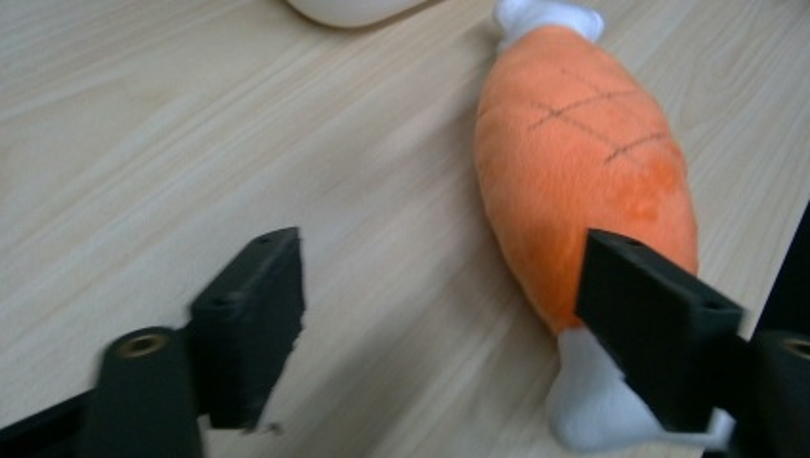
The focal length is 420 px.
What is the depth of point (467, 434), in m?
0.137
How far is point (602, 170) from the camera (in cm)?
12.6
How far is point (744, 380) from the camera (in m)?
0.064
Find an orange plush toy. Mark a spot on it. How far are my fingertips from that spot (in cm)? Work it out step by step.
Where the fingertips would meet: pixel (440, 256), depth ≈ 11.4 cm
Orange plush toy: pixel (581, 163), depth ≈ 12.8 cm
Ahead = object depth - fingertip depth = 12.8 - 11.4 = 1.4 cm
Right of the fingertips ≈ 4.5 cm
Down from the fingertips ≈ -2.8 cm
Distance = sqrt(ahead^2 + right^2 + down^2) = sqrt(1.4^2 + 4.5^2 + (-2.8)^2) = 5.5 cm
